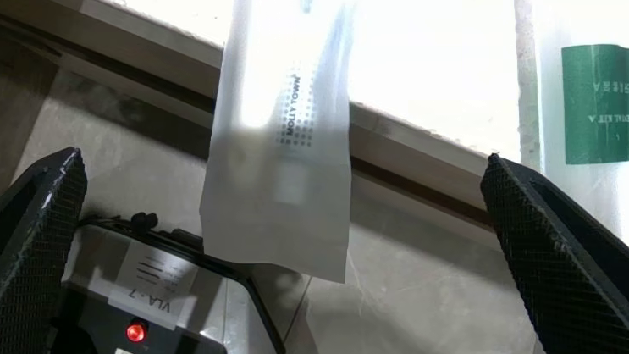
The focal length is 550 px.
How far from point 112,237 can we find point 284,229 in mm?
664

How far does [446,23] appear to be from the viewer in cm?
15.3

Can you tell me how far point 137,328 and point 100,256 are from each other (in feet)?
0.372

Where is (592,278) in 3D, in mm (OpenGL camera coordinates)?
(41, -15, -86)

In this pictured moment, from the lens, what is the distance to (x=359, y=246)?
102.6cm

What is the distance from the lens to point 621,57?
0.479 feet

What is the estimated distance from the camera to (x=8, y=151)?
0.899 metres

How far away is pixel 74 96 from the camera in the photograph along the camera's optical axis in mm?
975

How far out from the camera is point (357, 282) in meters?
1.020

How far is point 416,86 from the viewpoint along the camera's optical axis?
153 millimetres

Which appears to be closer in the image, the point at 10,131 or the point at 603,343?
the point at 603,343

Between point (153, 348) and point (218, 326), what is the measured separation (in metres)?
0.096

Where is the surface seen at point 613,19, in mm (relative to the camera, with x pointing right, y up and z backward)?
(74, 39, -147)

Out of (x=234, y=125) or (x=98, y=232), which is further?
(x=98, y=232)

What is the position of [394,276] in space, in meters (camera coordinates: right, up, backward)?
(0.142, -0.183, -1.025)

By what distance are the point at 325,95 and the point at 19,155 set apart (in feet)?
3.168

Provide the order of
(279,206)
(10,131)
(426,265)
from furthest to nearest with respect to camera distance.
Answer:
(426,265) → (10,131) → (279,206)

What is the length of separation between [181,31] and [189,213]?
87.7 centimetres

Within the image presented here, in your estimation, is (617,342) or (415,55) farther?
(415,55)

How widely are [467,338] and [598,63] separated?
0.972 metres

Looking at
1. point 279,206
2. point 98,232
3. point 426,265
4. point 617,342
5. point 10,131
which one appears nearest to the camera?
point 617,342

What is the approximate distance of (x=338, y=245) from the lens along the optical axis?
0.139 m

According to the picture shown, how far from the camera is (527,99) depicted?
15.4 cm
